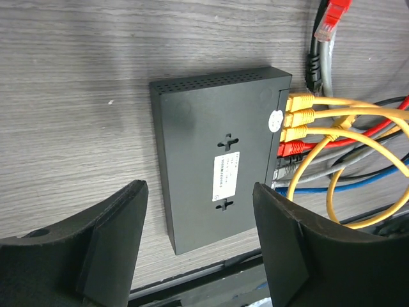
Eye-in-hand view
> Camera view: the black switch @ (217, 153) left or right of the gripper?
right
> fingertips to the loose red plug @ (332, 15) under 300 mm? (Y/N)
Y
> Would the black switch @ (217, 153) remain out ahead of the end effector after it moves 21 mm forward? (Y/N)
Y
